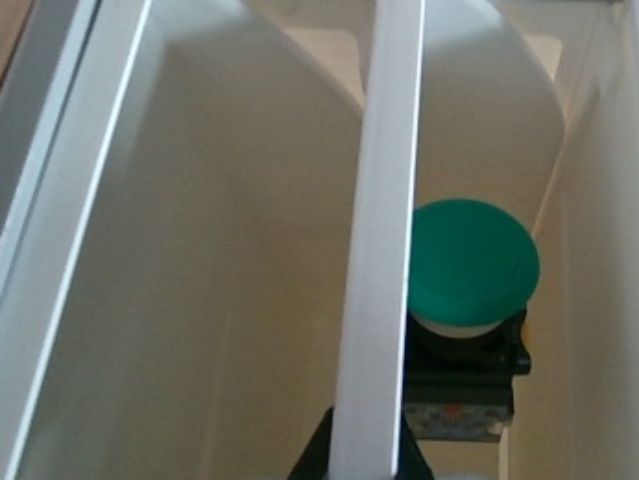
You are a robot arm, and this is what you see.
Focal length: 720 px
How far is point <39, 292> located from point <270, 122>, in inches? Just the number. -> 4.2
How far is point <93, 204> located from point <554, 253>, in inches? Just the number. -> 5.5
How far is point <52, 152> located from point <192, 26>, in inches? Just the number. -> 2.2
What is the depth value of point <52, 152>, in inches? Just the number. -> 6.4
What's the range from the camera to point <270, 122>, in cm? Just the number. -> 23.6
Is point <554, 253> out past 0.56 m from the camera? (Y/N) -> N.
